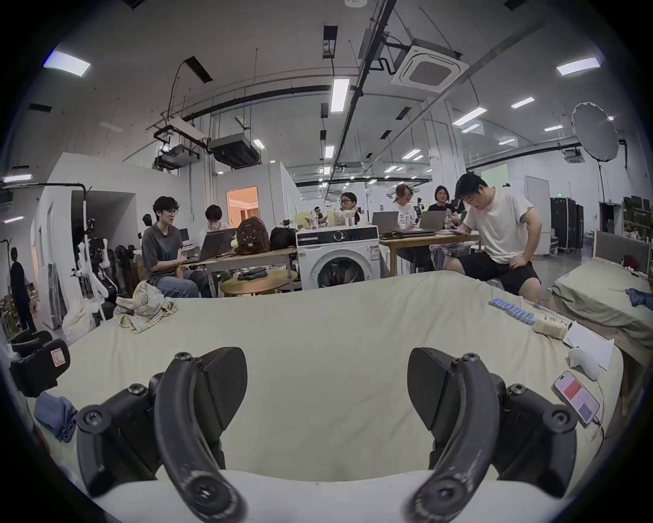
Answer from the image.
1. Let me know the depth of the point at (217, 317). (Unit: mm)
roughly 702 millimetres
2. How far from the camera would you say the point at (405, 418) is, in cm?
roughly 23.8 centimetres
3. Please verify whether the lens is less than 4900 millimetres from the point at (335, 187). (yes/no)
no
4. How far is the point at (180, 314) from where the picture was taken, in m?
roughly 0.718 metres
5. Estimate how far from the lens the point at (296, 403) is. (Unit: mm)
roughly 304 millimetres
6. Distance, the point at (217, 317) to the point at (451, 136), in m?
roughly 7.693 metres
